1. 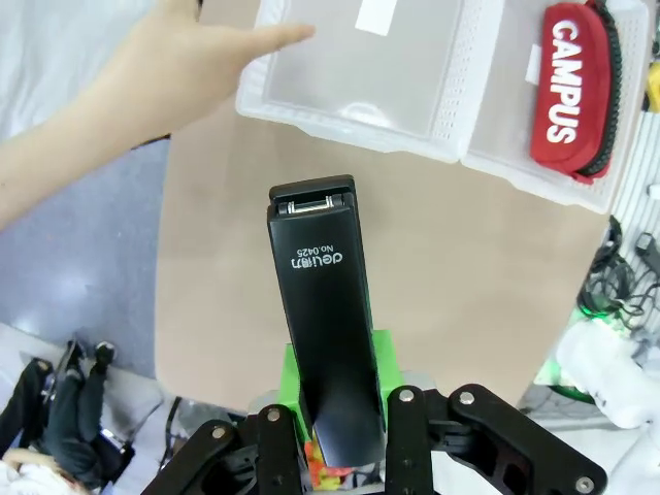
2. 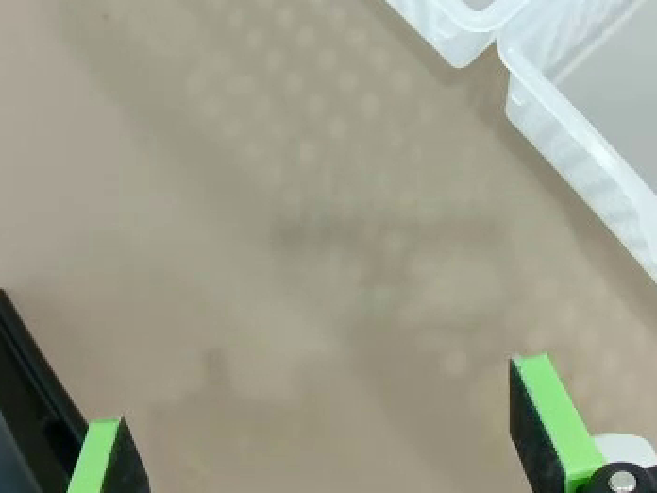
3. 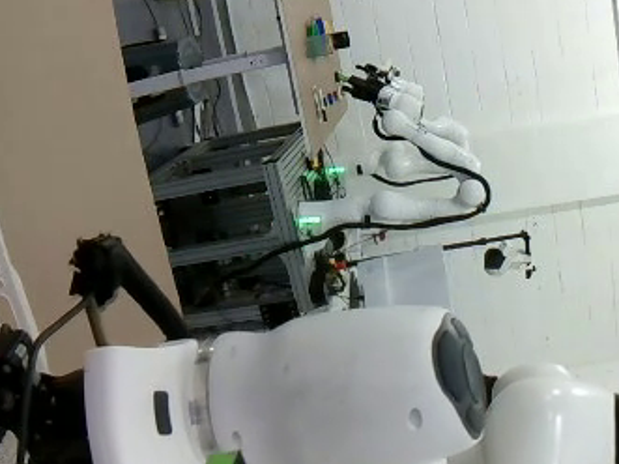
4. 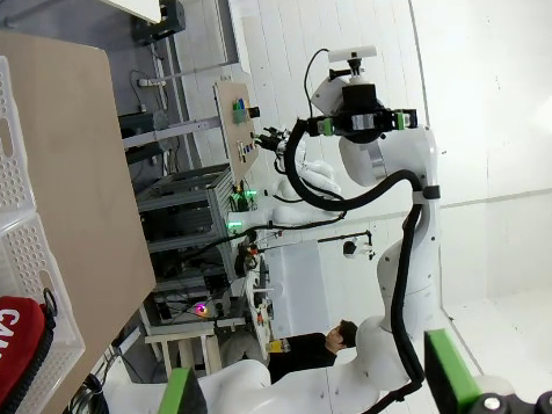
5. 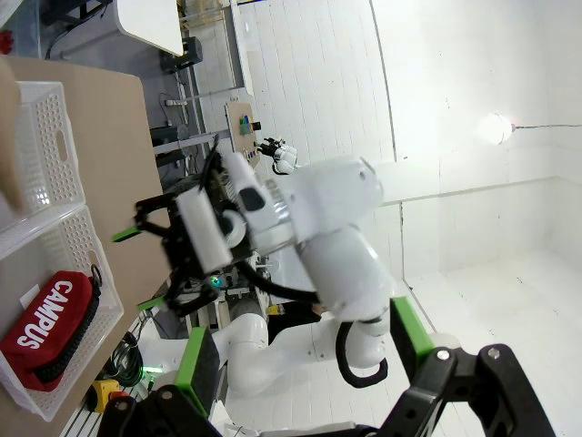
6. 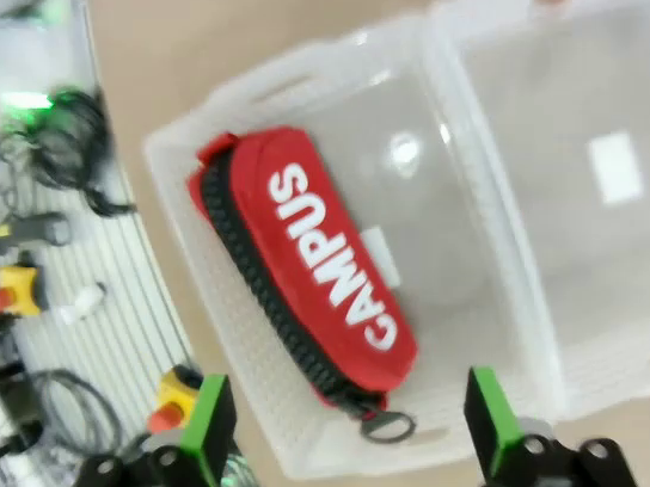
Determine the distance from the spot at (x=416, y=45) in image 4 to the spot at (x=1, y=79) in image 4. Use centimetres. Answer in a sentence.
The vector from the spot at (x=416, y=45) in image 4 to the spot at (x=1, y=79) in image 4 has a length of 399.0 cm.
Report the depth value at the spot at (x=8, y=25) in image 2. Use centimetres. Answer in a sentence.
The depth at the spot at (x=8, y=25) in image 2 is 26.5 cm.
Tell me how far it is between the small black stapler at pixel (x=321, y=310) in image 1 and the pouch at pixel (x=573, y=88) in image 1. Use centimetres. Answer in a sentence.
The estimated distance from the pouch at pixel (x=573, y=88) in image 1 to the small black stapler at pixel (x=321, y=310) in image 1 is 40.2 cm.
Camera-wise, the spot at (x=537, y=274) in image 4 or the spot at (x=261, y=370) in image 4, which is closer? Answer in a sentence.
Depth-wise, of the spot at (x=537, y=274) in image 4 and the spot at (x=261, y=370) in image 4, the nearer is the spot at (x=261, y=370) in image 4.
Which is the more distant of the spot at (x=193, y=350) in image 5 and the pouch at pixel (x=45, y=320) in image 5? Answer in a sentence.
Between the pouch at pixel (x=45, y=320) in image 5 and the spot at (x=193, y=350) in image 5, the one that lies farther from the camera is the pouch at pixel (x=45, y=320) in image 5.
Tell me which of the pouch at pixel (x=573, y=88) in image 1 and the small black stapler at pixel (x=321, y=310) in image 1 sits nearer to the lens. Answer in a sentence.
In the depth comparison of the pouch at pixel (x=573, y=88) in image 1 and the small black stapler at pixel (x=321, y=310) in image 1, the closer one is the small black stapler.
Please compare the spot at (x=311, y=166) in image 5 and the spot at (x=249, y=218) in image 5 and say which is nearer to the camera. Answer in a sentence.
The spot at (x=311, y=166) in image 5 and the spot at (x=249, y=218) in image 5 differ in depth, and the closer of them is the spot at (x=249, y=218) in image 5.
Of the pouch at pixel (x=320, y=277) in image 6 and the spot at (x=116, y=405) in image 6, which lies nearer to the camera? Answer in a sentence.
Of the pouch at pixel (x=320, y=277) in image 6 and the spot at (x=116, y=405) in image 6, the camera is closer to the pouch at pixel (x=320, y=277) in image 6.
